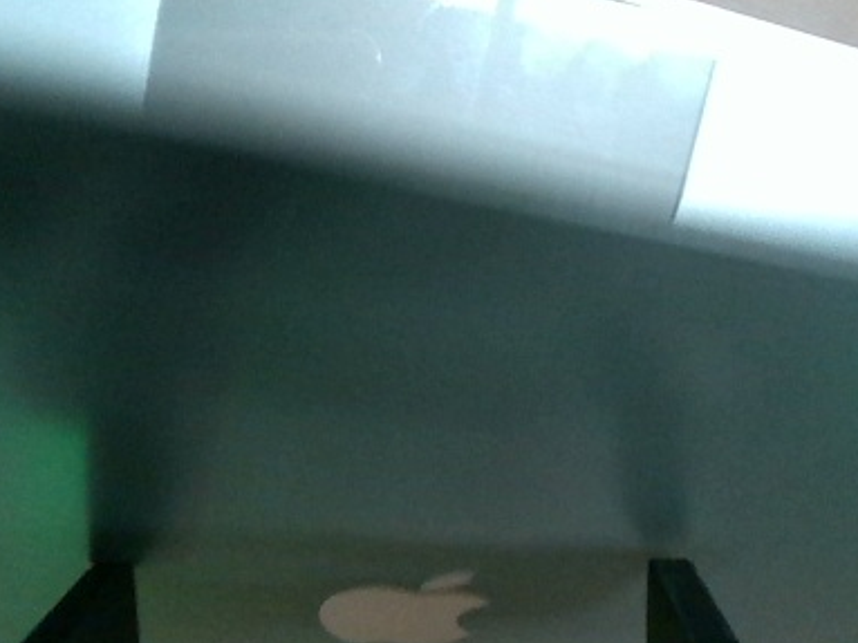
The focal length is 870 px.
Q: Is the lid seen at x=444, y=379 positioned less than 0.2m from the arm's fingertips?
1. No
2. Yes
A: 2.
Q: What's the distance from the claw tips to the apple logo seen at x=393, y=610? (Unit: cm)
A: 0.5cm
